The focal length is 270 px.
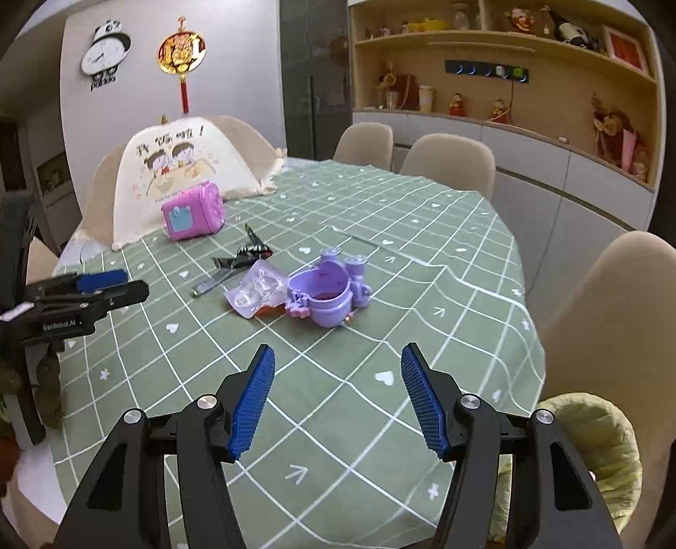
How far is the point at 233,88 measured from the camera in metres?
1.619

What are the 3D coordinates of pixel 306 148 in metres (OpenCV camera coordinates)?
(-0.247, -0.991, 1.947)

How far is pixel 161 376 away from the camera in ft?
0.631

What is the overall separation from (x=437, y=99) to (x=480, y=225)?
1.288m

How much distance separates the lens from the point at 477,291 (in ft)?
0.922

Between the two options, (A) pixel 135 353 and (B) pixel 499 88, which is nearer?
(A) pixel 135 353

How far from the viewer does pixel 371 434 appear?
159 millimetres

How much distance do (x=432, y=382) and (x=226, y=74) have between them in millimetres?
2320

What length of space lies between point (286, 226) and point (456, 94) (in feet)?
4.466

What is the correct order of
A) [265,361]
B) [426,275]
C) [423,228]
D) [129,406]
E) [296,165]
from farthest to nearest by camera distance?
[296,165] > [423,228] > [426,275] > [129,406] > [265,361]

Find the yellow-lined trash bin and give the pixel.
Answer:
(598,429)

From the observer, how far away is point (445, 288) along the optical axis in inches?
11.26

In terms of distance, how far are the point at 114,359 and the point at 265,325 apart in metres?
0.177

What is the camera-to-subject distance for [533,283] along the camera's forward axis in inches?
39.55

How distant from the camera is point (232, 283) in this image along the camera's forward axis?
0.305m

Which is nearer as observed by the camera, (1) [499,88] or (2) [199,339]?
(2) [199,339]

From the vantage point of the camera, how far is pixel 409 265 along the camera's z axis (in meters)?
0.326

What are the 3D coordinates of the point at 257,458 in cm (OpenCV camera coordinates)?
(-5.4, 12.1, 14.2)
